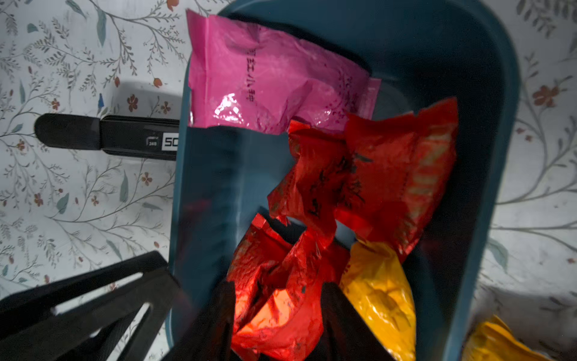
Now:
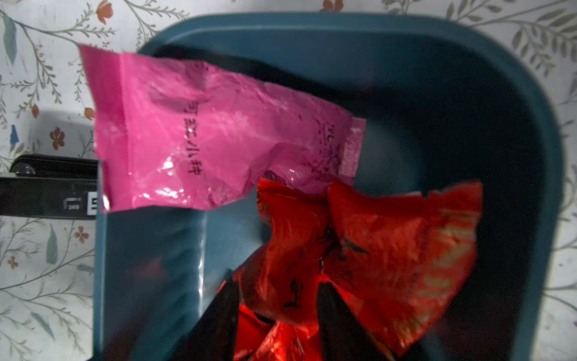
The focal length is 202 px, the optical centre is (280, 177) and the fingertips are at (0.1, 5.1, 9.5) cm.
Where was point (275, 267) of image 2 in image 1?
[302, 180]
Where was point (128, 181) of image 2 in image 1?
[205, 106]
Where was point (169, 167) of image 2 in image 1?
[233, 95]
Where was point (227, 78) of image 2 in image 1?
[274, 34]
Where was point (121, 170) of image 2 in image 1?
[201, 97]
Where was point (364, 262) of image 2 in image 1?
[369, 169]
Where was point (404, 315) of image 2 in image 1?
[400, 219]
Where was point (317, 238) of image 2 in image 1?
[335, 164]
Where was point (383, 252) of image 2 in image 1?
[383, 159]
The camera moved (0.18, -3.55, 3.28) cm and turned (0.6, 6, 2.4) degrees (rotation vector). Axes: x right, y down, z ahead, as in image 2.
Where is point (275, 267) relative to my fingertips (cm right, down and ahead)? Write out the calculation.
In image 1: (302, 180)
Lens distortion: small
Corrected for the turn = (302, 180) rotated by (-0.6, -6, -2.4) degrees = (281, 182)
Disparity in y = 182 - 267 = -85 px
Pixels from centre = 182 - 177 = 5 px
Depth = (focal length · move down - pixels from centre · move ahead) / disparity = (202 · (-3.55) - 5 · 3.28) / (-85) = (-717.1 - 16.4) / (-85) = -733.5 / (-85) = 8.6 cm
Right of the camera ≈ -0.2 cm
Down from the camera ≈ 3.6 cm
Offset = (right, down, depth) - fingertips = (-0.2, 3.6, 8.6) - (0.1, 5.1, 9.5) = (-0.3, -1.5, -0.9) cm
Between the fingers? maybe
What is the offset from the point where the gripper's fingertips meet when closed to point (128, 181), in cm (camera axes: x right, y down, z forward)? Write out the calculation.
In image 1: (205, 106)
Lens distortion: small, but non-square pixels can throw off triangulation
Depth by eye ≈ 7.7 cm
Right of the camera = (x - centre x) · depth / focal length = (128 - 280) · 7.7 / 202 = -5.8 cm
Down from the camera = (y - centre y) · depth / focal length = (181 - 177) · 7.7 / 202 = 0.2 cm
Offset = (right, down, depth) - fingertips = (-5.8, 0.2, 7.7) - (0.1, 5.1, 9.5) = (-5.9, -4.9, -1.8) cm
Between the fingers? no
